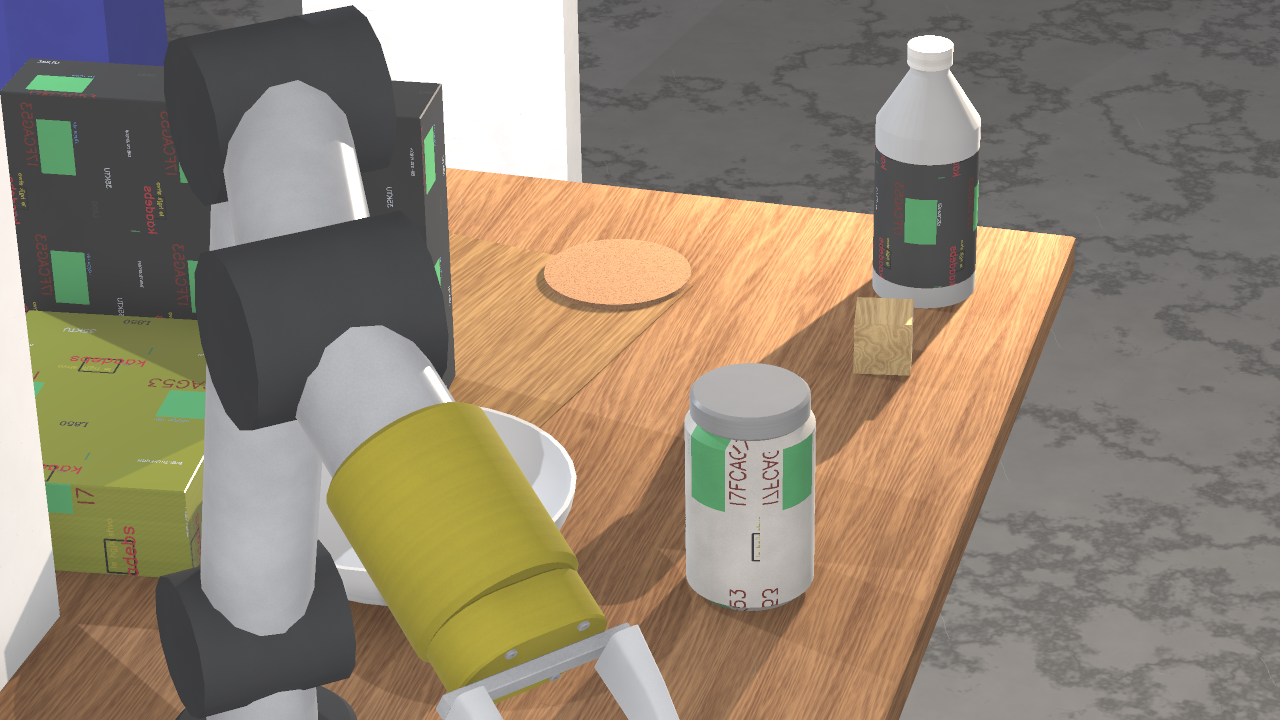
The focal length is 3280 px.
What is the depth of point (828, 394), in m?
2.101
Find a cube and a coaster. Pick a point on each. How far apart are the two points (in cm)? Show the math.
Cube: pixel (883, 336), depth ~ 211.0 cm
Coaster: pixel (617, 274), depth ~ 224.6 cm
Difference in the image plane ~ 17.7 cm
Depth difference = 224.6 - 211.0 = 13.6 cm
Straight-line distance = sqrt(difference in the image plane**2 + depth difference**2) = sqrt(17.7**2 + 13.6**2) = 22.3 cm
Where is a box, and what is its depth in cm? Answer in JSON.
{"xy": [120, 440], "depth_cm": 193.6}
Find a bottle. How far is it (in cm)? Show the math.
Pixel: (926, 183)
Edges: (922, 307), (931, 36)
Apparent span = sqrt((931 - 922)**2 + (307 - 36)**2) = 271 px
Actual span ~ 18.4 cm
Depth = focal length * actual span / apparent span = 3280 * 18.4 / 271 = 222.7 cm
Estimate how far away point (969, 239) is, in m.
2.197
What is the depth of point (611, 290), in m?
2.224
